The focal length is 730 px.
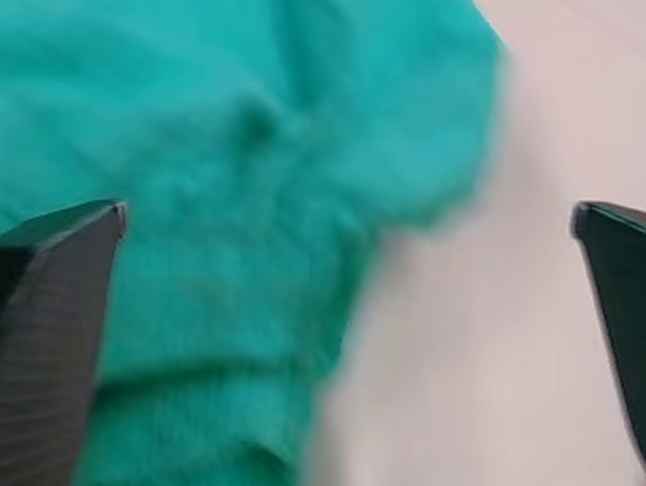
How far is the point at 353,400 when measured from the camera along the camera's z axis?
0.562 ft

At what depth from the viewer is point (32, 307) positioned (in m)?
0.070

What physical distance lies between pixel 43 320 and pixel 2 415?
0.011 m

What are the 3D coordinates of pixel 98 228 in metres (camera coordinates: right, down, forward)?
(-0.028, -0.002, 0.092)

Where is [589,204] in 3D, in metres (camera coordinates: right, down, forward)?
(0.038, -0.006, 0.104)

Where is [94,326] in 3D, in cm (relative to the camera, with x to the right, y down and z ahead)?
(-2.8, 1.0, 9.0)

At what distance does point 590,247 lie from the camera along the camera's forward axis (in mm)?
104

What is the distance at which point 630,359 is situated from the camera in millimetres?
91

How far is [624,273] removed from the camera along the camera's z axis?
0.303 ft

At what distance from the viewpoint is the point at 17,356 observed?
0.219ft

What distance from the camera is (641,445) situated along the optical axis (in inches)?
3.45

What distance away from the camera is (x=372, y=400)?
0.565 feet

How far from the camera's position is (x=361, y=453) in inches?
6.62
